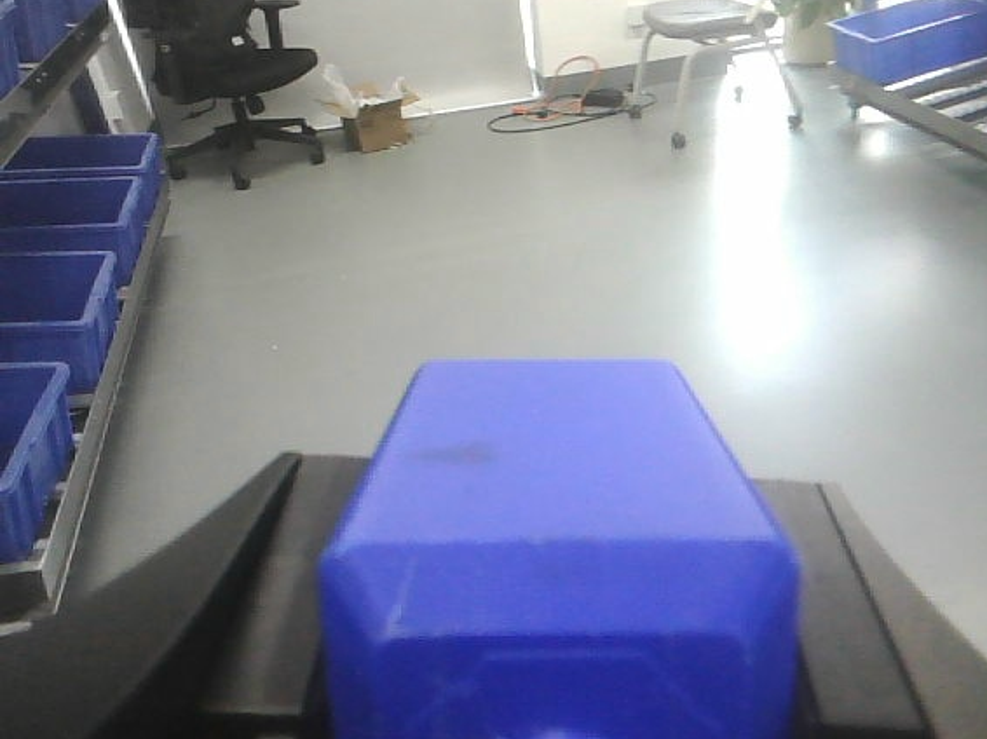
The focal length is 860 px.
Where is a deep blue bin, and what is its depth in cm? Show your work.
Pixel: (560, 574)
Opposite edges: (321, 580), (797, 580)
Apparent span = 797 - 321 = 476 px
Actual span ~ 4.1 cm
Distance from the camera = focal length * actual span / apparent span = 860 * 4.1 / 476 = 7.4 cm
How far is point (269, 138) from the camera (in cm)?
348.9
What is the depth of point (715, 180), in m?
2.924
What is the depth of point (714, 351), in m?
2.033
